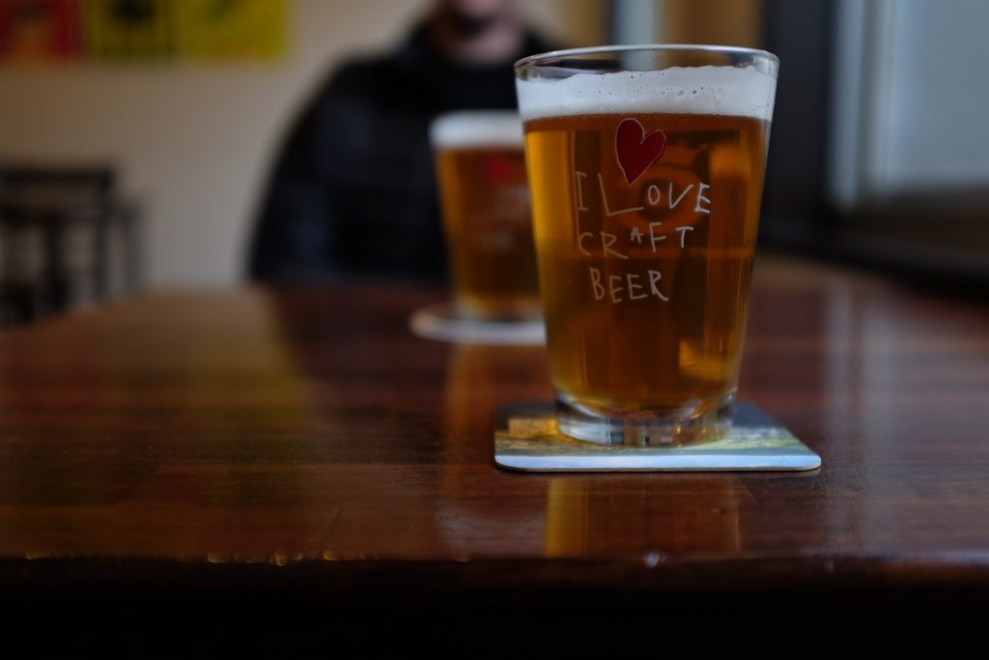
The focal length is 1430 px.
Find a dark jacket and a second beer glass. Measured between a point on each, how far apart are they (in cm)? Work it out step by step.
Dark jacket: at (370, 169), depth ≈ 166.3 cm
Second beer glass: at (486, 214), depth ≈ 77.5 cm
Gap across the image ≈ 18.6 cm
Depth gap = 166.3 − 77.5 = 88.8 cm
Total distance = √(gap across the image² + depth gap²) = √(18.6² + 88.8²) = 90.7 cm
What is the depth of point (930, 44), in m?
1.44
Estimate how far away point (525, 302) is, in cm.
80.1
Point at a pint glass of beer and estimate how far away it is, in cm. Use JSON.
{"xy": [646, 230], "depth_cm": 50.0}
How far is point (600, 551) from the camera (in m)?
0.43
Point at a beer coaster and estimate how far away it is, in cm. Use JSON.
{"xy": [566, 453], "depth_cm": 50.1}
